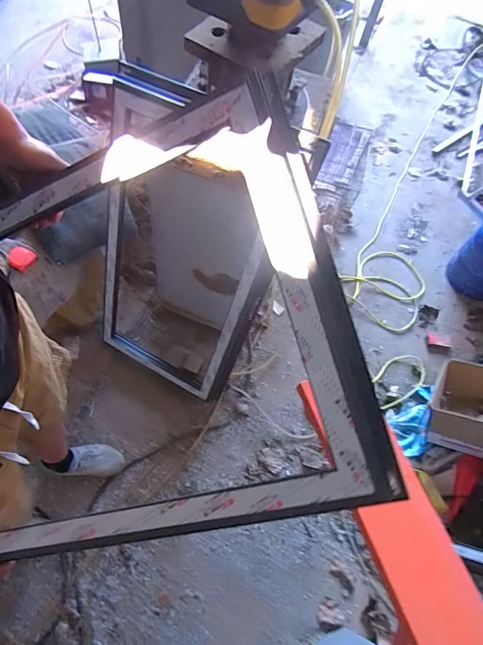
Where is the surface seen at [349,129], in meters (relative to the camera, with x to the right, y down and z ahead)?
(0.533, -0.995, 2.245)

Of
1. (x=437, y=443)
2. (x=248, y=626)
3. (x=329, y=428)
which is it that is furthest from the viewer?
(x=437, y=443)

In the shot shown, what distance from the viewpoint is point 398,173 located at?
7.517 feet

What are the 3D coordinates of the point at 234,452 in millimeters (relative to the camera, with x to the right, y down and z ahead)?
(-38, 501, 1428)

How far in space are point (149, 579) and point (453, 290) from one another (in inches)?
68.95

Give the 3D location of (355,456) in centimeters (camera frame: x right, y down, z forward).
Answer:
(12.6, 15.9, 45.9)

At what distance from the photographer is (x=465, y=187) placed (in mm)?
2175

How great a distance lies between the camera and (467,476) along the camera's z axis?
54.51 inches

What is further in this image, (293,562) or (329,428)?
(293,562)

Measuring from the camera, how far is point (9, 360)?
477mm

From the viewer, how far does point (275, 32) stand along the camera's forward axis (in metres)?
0.802

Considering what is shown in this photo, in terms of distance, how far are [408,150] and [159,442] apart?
211.7 centimetres

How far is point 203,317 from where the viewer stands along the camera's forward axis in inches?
60.44

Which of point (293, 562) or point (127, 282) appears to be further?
point (127, 282)

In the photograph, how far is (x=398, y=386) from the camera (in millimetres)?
1666

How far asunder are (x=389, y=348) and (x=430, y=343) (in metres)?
0.163

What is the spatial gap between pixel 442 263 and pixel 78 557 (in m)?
1.996

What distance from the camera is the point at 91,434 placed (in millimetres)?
1383

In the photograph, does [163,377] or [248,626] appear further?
[163,377]

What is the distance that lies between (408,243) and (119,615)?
2014 mm

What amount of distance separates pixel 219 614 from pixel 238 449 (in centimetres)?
53.3

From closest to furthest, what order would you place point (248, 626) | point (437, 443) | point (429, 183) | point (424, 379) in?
point (248, 626)
point (437, 443)
point (424, 379)
point (429, 183)

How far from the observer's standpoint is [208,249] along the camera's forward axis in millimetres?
1193
